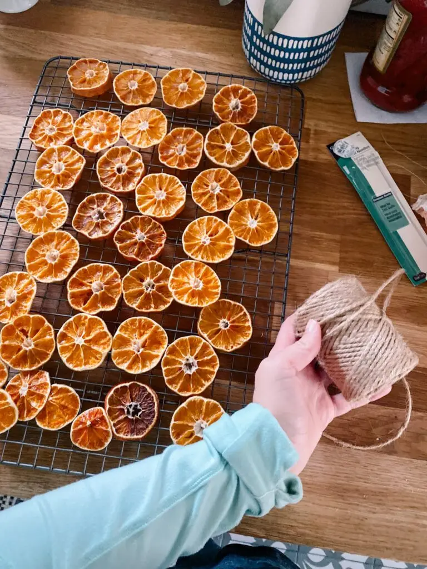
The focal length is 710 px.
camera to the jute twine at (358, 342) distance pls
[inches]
21.9 in

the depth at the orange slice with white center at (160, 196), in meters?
0.695 m

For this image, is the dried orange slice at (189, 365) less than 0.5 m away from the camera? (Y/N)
N

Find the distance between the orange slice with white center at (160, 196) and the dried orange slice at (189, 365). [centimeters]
16.8 cm

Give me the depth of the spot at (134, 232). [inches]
27.3 in

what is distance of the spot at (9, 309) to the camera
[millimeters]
671 mm

